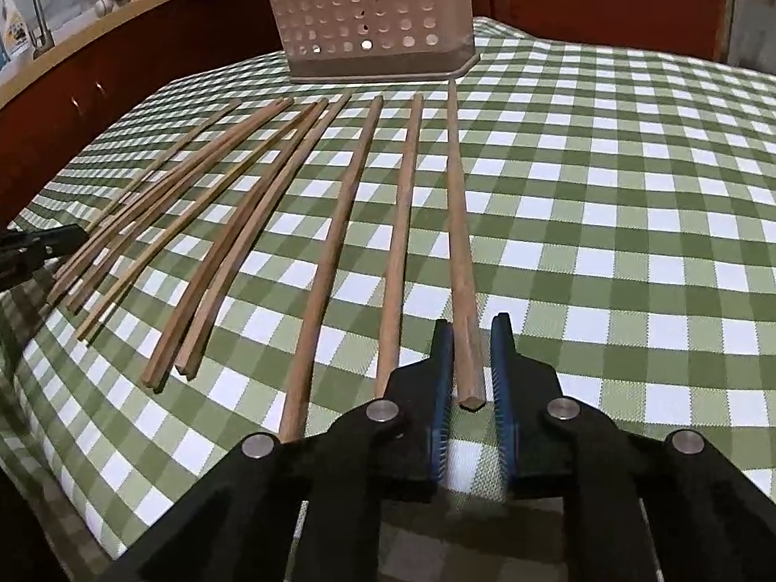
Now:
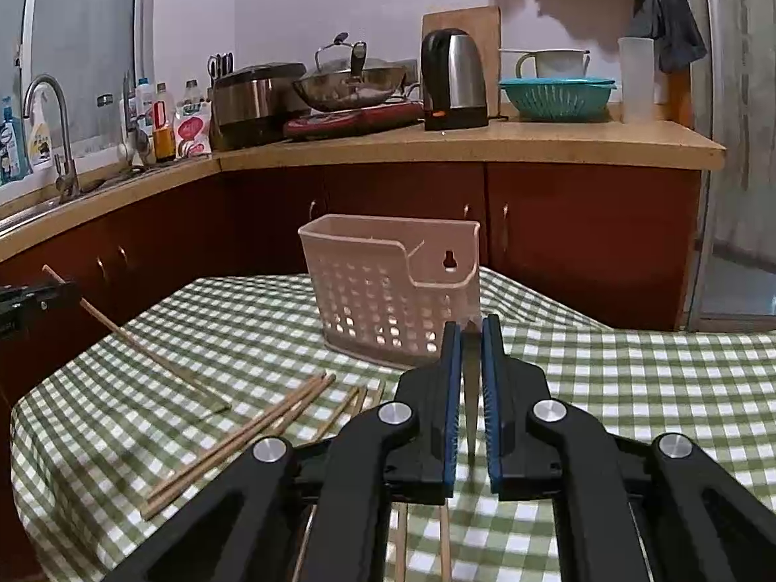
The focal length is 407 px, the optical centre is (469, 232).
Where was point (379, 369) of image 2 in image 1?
[347, 85]
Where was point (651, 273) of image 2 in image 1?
[677, 37]
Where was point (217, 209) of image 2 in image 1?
[199, 25]
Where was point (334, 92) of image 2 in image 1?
out of view
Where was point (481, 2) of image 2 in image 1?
out of view
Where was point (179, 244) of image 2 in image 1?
[159, 65]
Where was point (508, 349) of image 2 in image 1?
[509, 57]
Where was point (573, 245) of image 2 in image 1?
out of view
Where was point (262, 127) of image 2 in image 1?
out of view
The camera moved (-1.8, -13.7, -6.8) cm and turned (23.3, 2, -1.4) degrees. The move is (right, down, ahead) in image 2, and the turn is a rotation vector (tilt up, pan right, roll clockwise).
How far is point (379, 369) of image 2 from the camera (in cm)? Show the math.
In image 1: (347, 85)
Lens distortion: too large to triangulate
Depth ~ 40.8 cm
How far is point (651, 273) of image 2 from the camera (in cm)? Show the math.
In image 1: (677, 37)
Lens distortion: too large to triangulate
Depth ~ 67.1 cm
